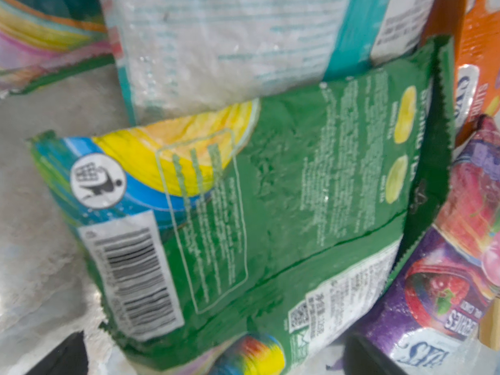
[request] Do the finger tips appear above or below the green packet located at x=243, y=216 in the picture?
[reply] Below
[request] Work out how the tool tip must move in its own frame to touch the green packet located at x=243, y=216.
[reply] 0.009 m to the right, 0.045 m up, 0.008 m forward
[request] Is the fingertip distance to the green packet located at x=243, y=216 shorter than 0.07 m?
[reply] Yes
